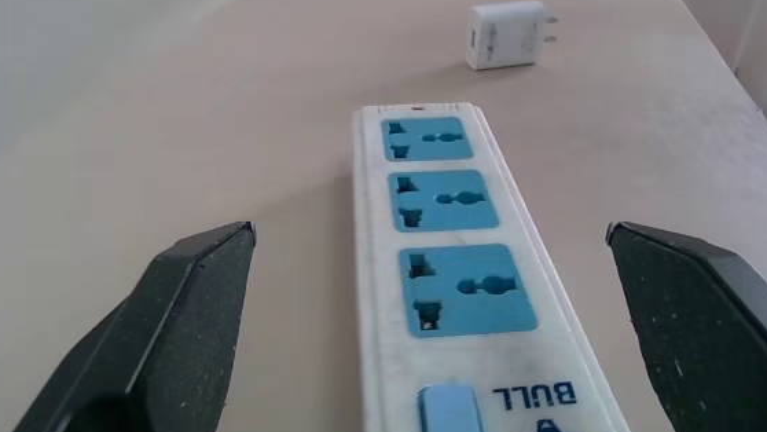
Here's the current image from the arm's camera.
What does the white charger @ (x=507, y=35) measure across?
4.9 centimetres
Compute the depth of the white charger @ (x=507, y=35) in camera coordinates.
33.4 centimetres
